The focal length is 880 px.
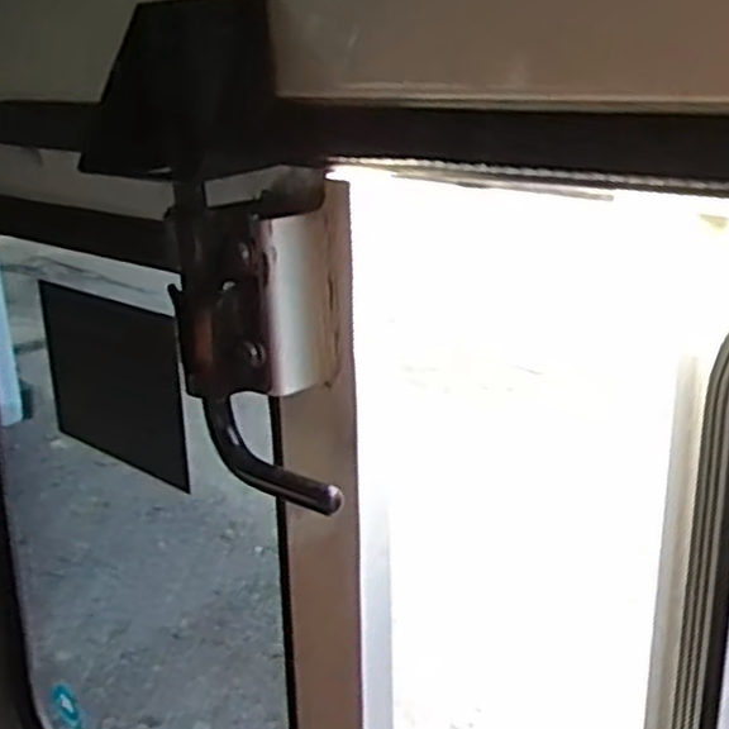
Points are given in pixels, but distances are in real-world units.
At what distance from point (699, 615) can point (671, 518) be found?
5.3 cm

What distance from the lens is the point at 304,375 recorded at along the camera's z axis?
30.1cm

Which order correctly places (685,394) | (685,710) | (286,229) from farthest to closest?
(685,710) > (685,394) > (286,229)

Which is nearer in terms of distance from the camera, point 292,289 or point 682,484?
point 292,289

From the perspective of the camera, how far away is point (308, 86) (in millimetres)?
255

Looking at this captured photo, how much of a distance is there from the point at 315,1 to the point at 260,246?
7.7 cm

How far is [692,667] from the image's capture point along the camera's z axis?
1.462ft

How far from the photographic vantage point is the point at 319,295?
29.2 cm

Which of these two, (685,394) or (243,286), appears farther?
(685,394)

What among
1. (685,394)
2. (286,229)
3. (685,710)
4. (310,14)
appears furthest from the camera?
(685,710)

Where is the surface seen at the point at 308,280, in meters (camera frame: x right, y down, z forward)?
(-0.019, -0.028, 0.289)

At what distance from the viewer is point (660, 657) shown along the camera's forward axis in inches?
17.78

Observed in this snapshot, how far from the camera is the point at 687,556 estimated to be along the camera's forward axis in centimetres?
42.8

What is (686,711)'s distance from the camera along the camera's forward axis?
45.3cm

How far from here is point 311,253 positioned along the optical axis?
287 mm

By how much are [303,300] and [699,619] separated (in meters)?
0.280

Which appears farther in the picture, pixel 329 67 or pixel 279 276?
pixel 279 276

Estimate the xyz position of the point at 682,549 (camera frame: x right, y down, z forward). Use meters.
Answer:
(0.157, 0.091, 0.429)

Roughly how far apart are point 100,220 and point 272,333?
0.362 metres

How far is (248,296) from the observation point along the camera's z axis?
283 millimetres

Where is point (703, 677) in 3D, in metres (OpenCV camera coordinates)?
(0.172, 0.159, 0.443)

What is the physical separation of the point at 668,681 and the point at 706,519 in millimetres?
94

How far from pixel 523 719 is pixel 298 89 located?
2.727 m
